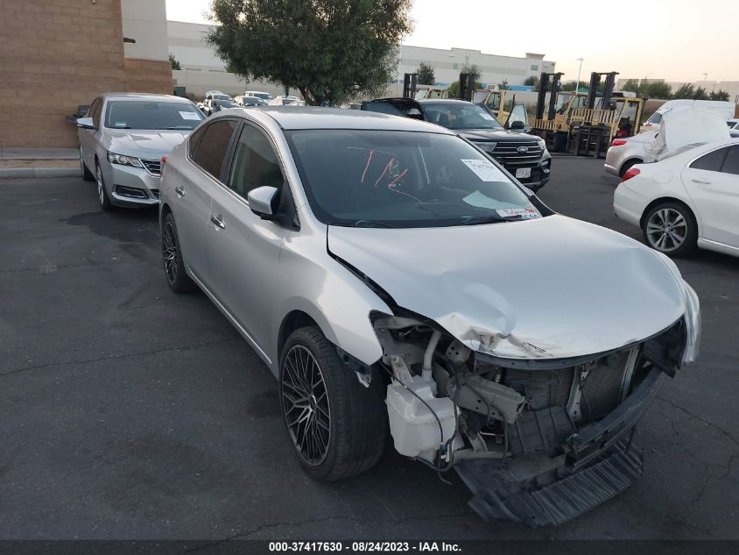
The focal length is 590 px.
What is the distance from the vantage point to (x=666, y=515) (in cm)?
289

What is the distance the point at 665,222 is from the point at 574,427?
5.80 meters

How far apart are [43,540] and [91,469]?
50 centimetres

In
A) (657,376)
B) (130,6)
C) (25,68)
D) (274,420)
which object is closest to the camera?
(657,376)

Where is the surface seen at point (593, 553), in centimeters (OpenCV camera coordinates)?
(100, 123, 263)

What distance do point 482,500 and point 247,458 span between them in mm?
1334

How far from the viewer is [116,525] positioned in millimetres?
2636

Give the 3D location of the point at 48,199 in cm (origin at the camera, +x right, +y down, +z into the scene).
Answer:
(-516, -125, 945)

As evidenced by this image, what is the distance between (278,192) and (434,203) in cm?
94

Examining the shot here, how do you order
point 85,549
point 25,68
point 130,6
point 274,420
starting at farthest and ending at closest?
1. point 130,6
2. point 25,68
3. point 274,420
4. point 85,549

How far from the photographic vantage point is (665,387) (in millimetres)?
4123

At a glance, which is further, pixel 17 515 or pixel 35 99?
pixel 35 99

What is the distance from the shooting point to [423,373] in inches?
99.7

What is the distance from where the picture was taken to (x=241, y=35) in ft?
55.0

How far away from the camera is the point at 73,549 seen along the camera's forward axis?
2491mm

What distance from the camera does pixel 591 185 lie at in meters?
13.7

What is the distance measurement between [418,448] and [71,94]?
51.0 ft

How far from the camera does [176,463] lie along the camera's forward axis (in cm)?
309

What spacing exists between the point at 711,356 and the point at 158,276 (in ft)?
16.7

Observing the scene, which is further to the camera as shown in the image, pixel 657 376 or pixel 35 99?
pixel 35 99

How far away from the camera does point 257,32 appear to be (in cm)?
1647

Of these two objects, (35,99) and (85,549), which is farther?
(35,99)

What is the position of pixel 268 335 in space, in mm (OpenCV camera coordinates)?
(-575, 328, 3339)
